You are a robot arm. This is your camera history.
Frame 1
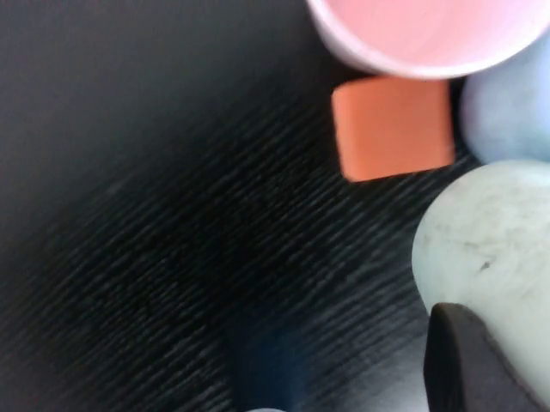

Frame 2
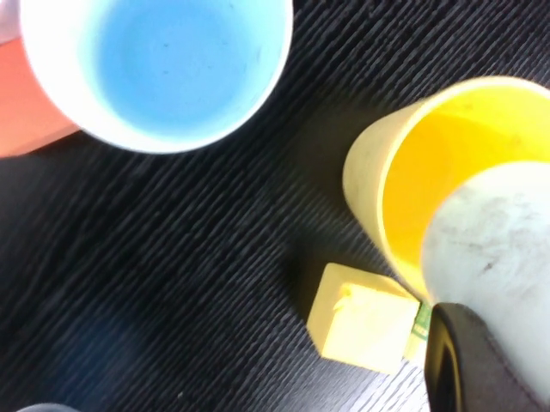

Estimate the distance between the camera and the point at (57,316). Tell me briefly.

Close to 10.2 in.

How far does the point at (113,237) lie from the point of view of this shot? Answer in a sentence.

That's 10.2 in.

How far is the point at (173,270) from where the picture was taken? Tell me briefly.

Depth: 10.4 in.

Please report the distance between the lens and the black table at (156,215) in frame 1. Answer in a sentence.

It's 10.4 in away.

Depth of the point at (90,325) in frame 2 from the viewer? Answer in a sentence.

It's about 10.3 in away.

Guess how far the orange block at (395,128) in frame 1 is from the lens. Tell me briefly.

8.5 in from the camera.

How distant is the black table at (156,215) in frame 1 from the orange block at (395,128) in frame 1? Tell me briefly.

Roughly 4.9 in in a straight line.

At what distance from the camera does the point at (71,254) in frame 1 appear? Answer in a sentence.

I'd estimate 10.5 in.

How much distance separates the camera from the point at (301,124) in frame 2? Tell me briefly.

About 10.5 in from the camera.

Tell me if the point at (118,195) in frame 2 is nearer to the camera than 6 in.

no

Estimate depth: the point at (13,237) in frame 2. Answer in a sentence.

The point at (13,237) in frame 2 sits about 10.0 in away.

